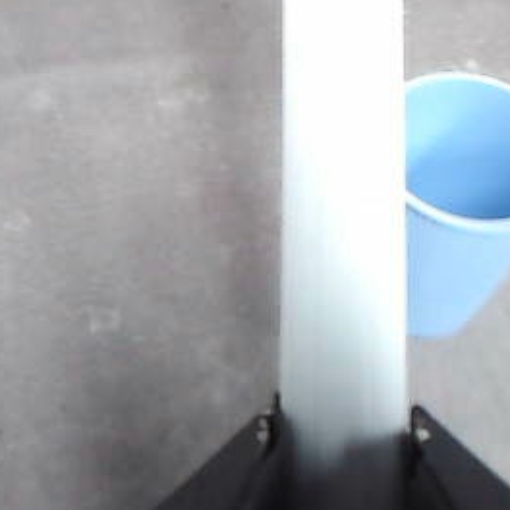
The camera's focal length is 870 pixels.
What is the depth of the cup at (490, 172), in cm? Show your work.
Physical size ≈ 9.4 cm
Endpoints: (490, 78), (490, 294)
Size in the image = 294 - 78 = 216 px
Depth = focal length × physical size / size in the image = 870 × 9.4 / 216 = 37.9 cm
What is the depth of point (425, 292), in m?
0.386
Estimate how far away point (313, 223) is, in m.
0.118
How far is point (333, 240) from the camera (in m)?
0.117
